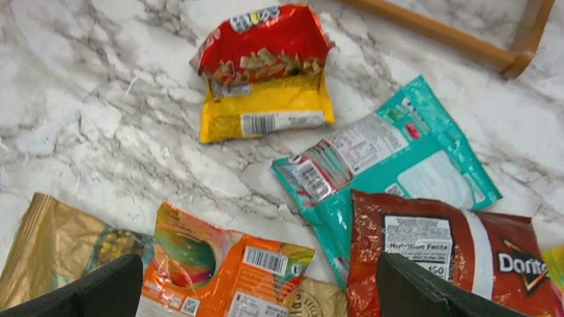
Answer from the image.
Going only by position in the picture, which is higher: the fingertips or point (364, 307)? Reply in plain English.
In the picture, the fingertips appear higher than point (364, 307).
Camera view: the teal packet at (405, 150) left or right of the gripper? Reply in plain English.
Relative to the gripper, the teal packet at (405, 150) is on the right.
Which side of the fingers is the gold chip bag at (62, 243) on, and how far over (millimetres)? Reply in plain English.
Relative to the jaws, the side-to-side position of the gold chip bag at (62, 243) is 166 mm left.
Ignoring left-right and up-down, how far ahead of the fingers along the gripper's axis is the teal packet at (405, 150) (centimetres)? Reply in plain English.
Only counting the approach direction, the teal packet at (405, 150) is forward of the fingertip plane by 18.4 cm.
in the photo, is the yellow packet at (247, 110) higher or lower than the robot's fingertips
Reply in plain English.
The yellow packet at (247, 110) is higher in the photo.
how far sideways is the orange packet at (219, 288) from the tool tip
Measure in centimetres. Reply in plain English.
For the fingers to line up with the orange packet at (219, 288), the hand should shift 3.7 cm left.
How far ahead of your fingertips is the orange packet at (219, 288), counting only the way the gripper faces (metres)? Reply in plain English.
Ignoring sideways offset, the orange packet at (219, 288) is ahead of the fingertips along the tool axis by 0.073 m.
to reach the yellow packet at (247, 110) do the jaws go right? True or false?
False
